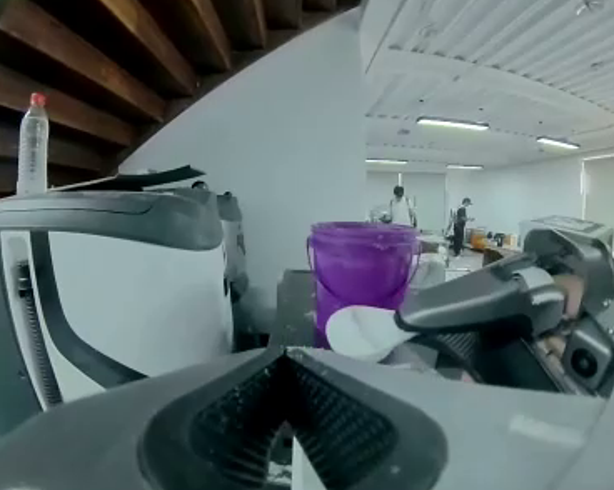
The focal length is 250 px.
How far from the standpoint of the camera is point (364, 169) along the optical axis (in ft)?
5.225

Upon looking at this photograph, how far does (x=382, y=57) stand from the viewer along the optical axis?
1.850 m

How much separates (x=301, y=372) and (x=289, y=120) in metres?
1.596

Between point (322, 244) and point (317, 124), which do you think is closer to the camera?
point (322, 244)

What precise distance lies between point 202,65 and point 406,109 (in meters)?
2.988

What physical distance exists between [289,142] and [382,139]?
2890 mm

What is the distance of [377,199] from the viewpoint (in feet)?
14.665

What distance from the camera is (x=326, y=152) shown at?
5.027 ft

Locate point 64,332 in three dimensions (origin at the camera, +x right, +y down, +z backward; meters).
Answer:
(-0.383, 0.152, -0.291)

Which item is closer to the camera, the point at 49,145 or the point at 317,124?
the point at 49,145

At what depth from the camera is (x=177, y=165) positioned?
1428mm

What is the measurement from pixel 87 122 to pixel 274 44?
120.2 cm

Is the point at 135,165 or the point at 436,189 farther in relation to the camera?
the point at 436,189

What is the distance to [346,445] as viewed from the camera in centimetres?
7.4

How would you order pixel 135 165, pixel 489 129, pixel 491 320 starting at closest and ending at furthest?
pixel 491 320 < pixel 135 165 < pixel 489 129

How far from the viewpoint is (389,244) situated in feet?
1.013

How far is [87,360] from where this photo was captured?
308 mm

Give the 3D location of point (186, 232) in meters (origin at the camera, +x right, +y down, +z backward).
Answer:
(-0.208, -0.020, -0.403)

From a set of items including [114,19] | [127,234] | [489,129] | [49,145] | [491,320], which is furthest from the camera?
[489,129]

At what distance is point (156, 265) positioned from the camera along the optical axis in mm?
355

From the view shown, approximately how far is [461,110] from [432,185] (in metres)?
1.647

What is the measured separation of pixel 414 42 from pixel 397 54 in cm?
22.0

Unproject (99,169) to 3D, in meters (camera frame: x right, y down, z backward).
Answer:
(-1.372, -0.490, -1.300)
